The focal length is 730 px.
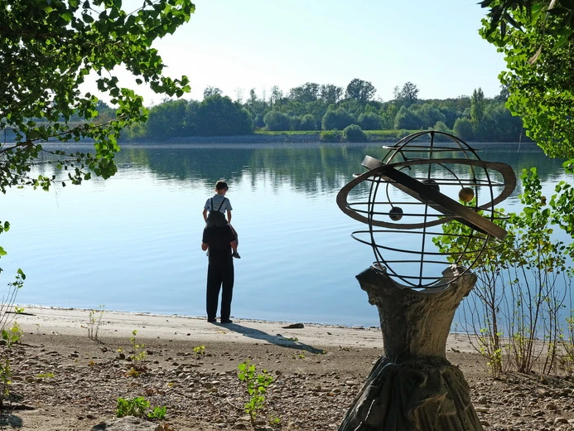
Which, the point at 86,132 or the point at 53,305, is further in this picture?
the point at 53,305

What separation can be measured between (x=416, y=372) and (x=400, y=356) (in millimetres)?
115

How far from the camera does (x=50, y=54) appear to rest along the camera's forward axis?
19.1 ft

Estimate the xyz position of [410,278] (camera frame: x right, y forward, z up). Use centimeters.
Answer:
(54, 321, -28)

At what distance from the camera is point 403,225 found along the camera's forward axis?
3.72 metres

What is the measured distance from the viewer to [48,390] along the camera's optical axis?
22.0 feet

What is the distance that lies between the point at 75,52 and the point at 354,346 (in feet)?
18.8

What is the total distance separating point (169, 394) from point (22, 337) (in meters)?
3.07

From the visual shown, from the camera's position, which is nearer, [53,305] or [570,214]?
[570,214]

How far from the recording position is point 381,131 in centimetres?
6989

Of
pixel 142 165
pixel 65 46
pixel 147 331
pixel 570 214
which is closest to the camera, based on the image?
pixel 65 46

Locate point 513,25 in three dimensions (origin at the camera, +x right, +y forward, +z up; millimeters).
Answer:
(1213, 4008, 1016)

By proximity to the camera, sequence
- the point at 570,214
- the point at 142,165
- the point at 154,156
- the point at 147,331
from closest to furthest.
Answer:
1. the point at 570,214
2. the point at 147,331
3. the point at 142,165
4. the point at 154,156

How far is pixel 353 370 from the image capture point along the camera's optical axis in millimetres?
8047

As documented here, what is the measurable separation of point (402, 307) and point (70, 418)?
3928 mm

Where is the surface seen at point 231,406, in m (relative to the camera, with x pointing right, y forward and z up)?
(-0.50, 6.54, -1.74)

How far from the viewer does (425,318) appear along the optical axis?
2.96 meters

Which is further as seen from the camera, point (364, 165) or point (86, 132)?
point (86, 132)

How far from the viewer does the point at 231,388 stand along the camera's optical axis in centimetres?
710

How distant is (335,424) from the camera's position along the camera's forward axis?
6220 mm

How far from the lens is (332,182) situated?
38.9 m

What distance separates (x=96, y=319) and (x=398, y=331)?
9482mm

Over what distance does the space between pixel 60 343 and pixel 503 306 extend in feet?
27.9
